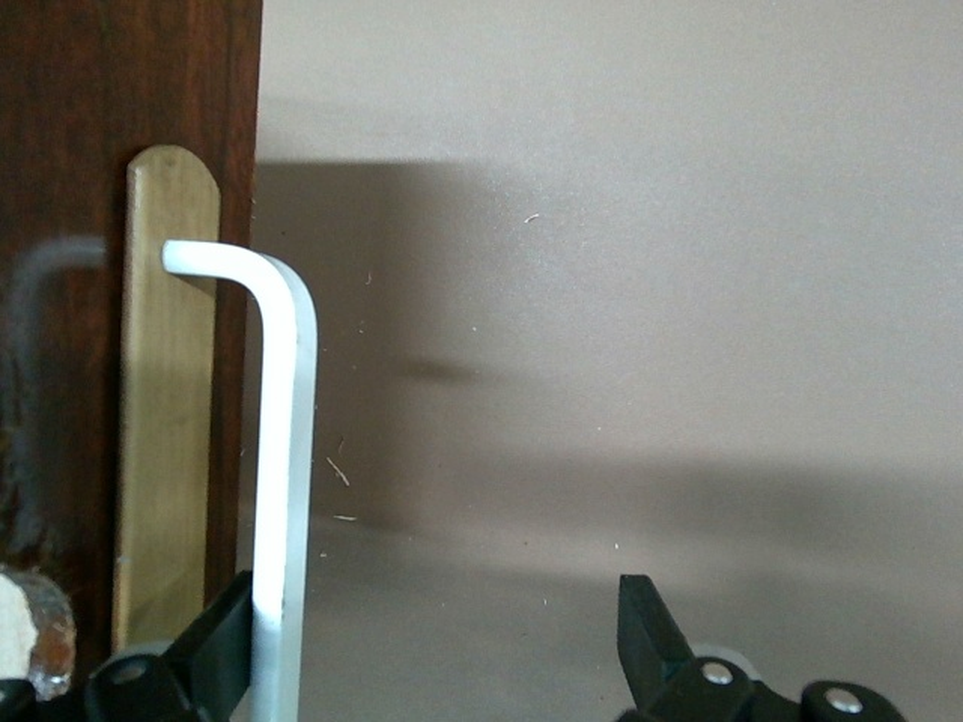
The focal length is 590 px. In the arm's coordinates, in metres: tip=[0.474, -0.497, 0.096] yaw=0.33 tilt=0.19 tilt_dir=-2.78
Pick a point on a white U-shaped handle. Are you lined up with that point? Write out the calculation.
White U-shaped handle: pixel (289, 367)
Where the gripper would land: (508, 480)
Error right in the image ≈ -0.023 m
Error up in the image ≈ 0.067 m
Image right, in the arm's axes = (cos(yaw), sin(yaw)) = (cos(0.33), sin(0.33)) = (0.946, 0.324)
Image up, in the arm's axes = (-sin(yaw), cos(yaw)) = (-0.324, 0.946)
Move = error right × image right + error up × image up = -0.023 × (0.946, 0.324) + 0.067 × (-0.324, 0.946) = (-0.043, 0.056) m
Target = tip + move = (0.474, -0.497) + (-0.043, 0.056) = (0.431, -0.441) m
Length of the move = √((-0.043)² + 0.056²) = 0.071 m
Lined up (within 0.02 m)? 0.071 ≥ 0.02, so no
